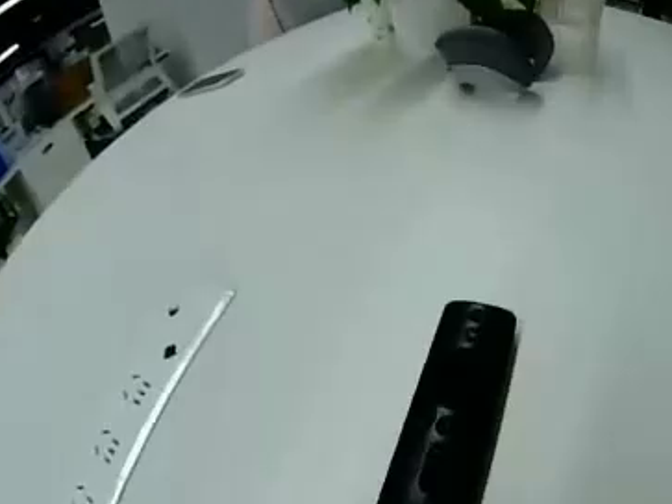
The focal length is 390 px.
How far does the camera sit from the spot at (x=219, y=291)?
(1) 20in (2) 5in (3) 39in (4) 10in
(4) 10in
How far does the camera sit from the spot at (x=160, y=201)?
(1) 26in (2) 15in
(2) 15in
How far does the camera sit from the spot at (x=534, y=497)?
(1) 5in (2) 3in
(1) 5in
